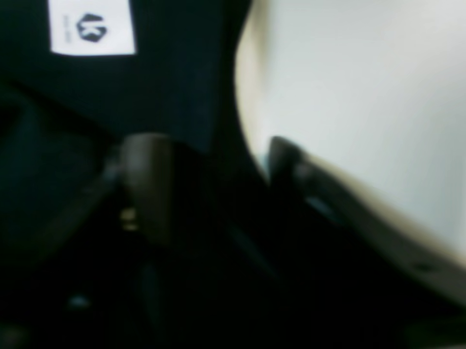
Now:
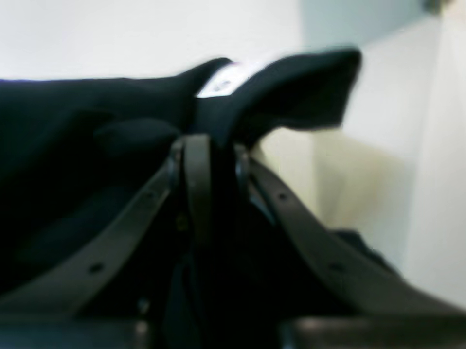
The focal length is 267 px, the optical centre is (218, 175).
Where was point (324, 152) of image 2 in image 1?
[301, 78]
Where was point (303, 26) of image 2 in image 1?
out of view
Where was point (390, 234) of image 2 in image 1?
[448, 218]
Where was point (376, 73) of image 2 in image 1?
out of view
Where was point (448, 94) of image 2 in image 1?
out of view
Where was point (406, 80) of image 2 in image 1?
out of view
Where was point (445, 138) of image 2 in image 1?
out of view
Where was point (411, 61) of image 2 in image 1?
out of view
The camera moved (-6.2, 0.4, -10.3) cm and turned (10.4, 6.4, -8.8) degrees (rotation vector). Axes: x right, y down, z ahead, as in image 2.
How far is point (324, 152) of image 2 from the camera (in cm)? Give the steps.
Match in image 1: (301, 78)
Lens distortion: small
With the camera's turn undone = (301, 78) rotated by (-10.4, -6.4, 8.8) degrees = (276, 142)
Shift in x = 276 − 324 = -48 px
Pixels from centre = 276 − 218 = 58 px
Depth = (focal length × move right − pixels from centre × move ahead) ÷ shift = (267 × (-6.2) − 58 × (-10.3)) ÷ (-48) = (-1655.4 − (-597.4)) ÷ (-48) = -1058 ÷ (-48) = 22.0 cm
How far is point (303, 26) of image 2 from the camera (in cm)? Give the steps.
Match in image 1: out of view, so can't triangulate
Depth ≈ 24.6 cm
